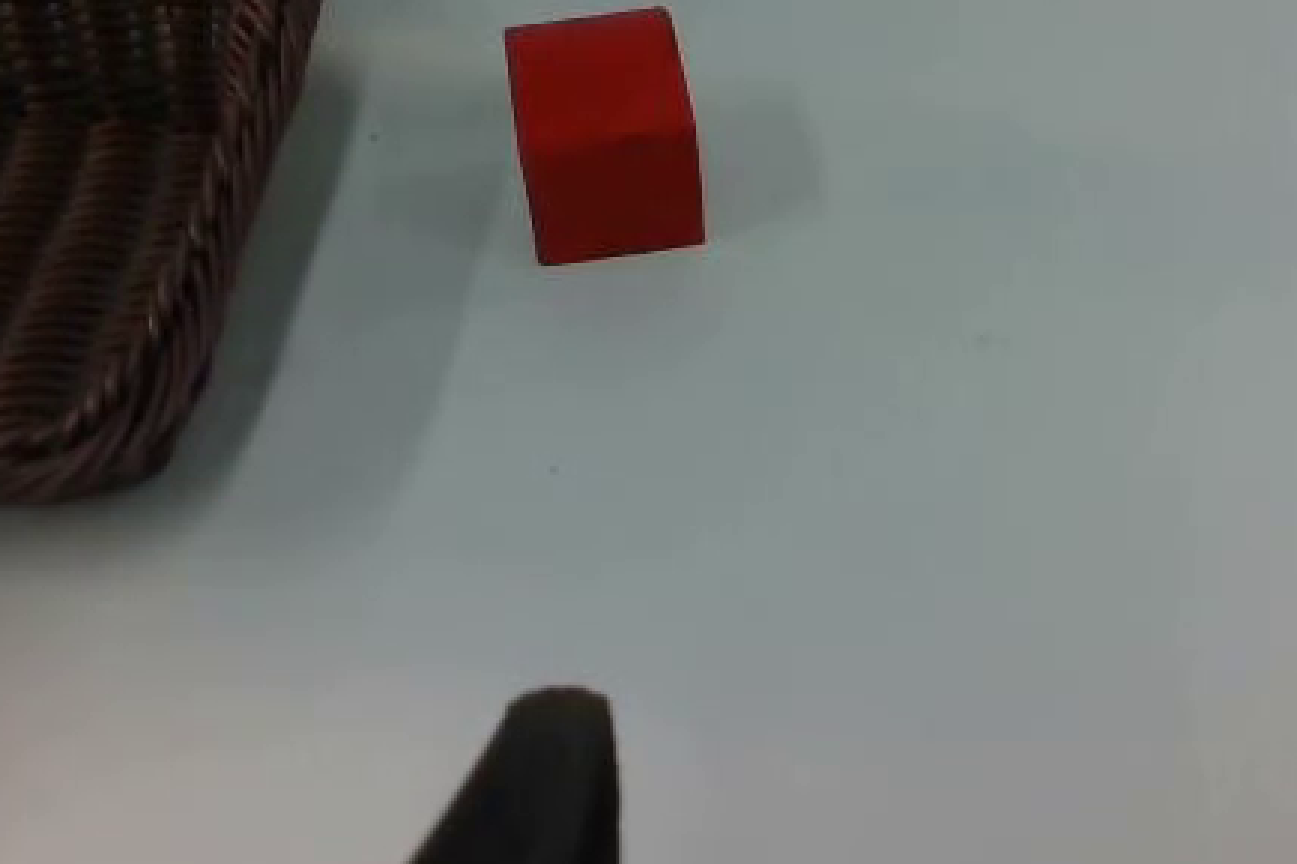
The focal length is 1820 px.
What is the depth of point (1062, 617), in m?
0.434
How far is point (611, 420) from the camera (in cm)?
48.0
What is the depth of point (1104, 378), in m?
0.480
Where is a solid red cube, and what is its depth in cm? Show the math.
Location: (599, 91)
Edges: (591, 20), (622, 251)
Size in pixels = √((622 - 591)² + (251 - 20)²) = 233 px
True size ≈ 6.5 cm
Distance = focal length × true size / size in pixels = 1820 × 6.5 / 233 = 50.8 cm
